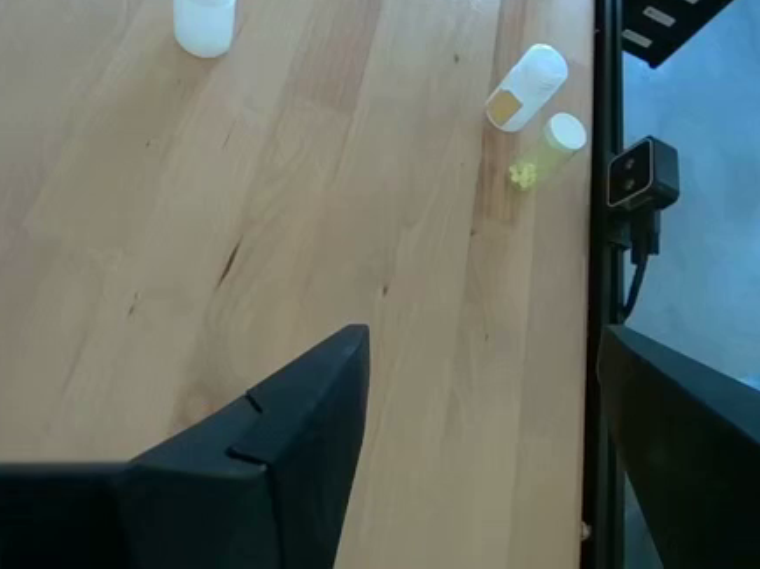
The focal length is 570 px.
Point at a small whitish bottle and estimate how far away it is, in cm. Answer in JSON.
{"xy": [533, 81], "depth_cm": 37.9}
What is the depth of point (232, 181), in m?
0.328
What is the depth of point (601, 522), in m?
0.340
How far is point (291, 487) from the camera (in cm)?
7.0
